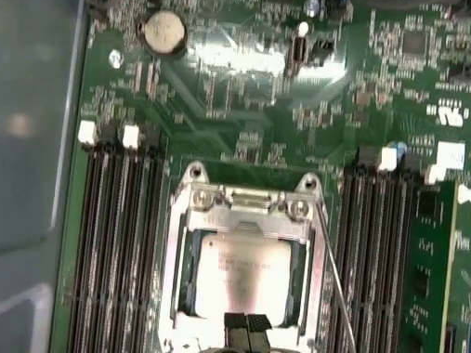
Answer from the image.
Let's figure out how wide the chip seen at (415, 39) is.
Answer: Approximately 1.1 centimetres
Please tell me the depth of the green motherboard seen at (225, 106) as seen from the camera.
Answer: Approximately 18.2 centimetres
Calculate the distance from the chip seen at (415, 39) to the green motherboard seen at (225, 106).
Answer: Approximately 10.0 centimetres
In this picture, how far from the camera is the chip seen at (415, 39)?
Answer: Approximately 18.0 centimetres
